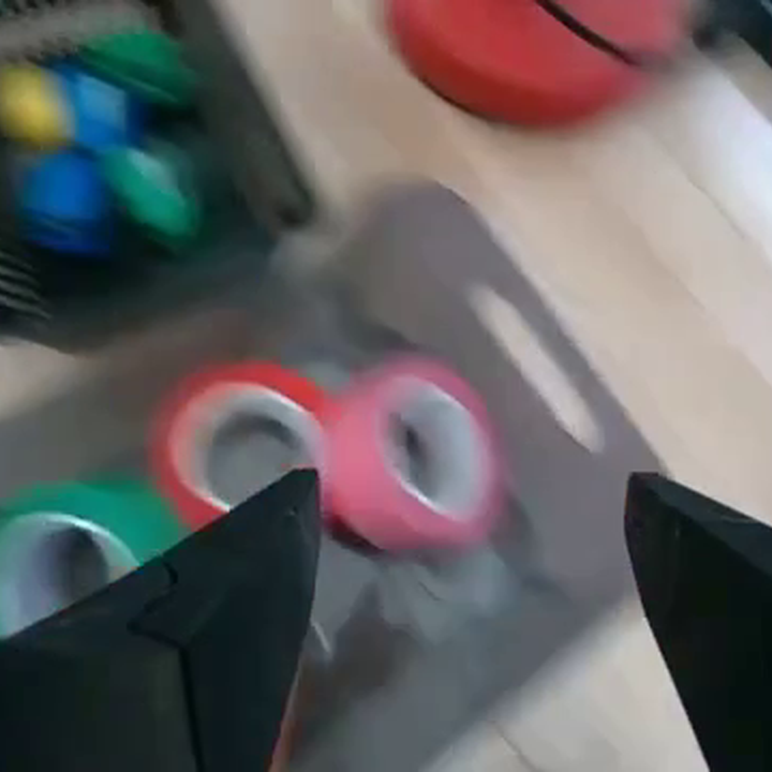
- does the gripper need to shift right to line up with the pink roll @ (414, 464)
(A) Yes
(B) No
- (B)
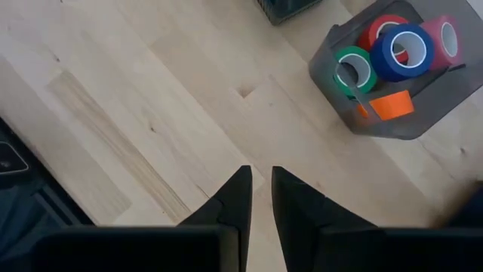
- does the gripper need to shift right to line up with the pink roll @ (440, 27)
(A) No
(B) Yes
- (B)
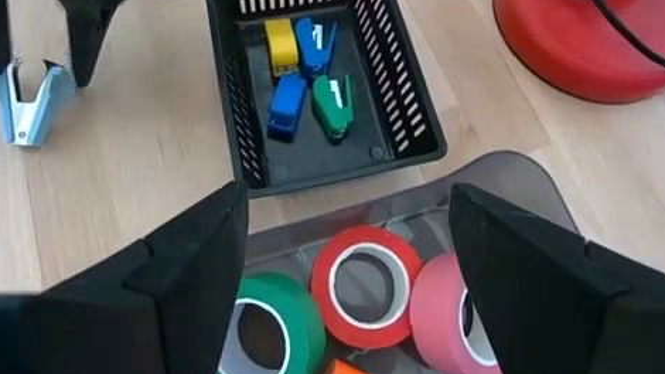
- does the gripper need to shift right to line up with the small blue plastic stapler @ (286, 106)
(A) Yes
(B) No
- (B)
